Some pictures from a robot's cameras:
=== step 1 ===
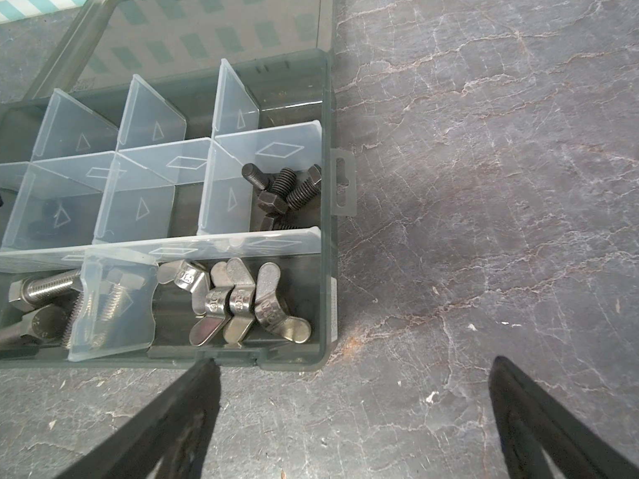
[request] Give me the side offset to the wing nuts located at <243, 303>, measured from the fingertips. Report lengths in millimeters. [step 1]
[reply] Left 72 mm.
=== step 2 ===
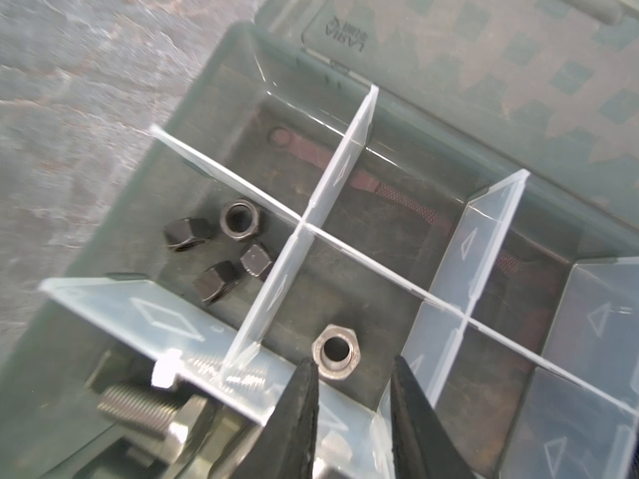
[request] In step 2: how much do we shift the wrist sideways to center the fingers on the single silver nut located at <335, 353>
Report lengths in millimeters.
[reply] Left 9 mm.
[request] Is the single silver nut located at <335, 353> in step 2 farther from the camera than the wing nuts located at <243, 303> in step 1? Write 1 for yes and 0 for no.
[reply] 0
